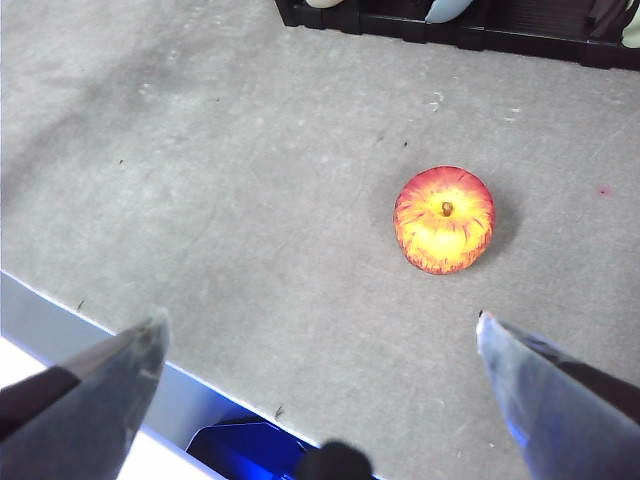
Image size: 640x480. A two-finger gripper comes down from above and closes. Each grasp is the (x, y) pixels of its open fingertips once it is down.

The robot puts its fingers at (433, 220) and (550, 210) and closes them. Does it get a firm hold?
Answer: No

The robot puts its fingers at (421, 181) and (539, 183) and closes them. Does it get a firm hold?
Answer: No

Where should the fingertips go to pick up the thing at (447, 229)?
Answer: [[383, 229], [507, 222]]

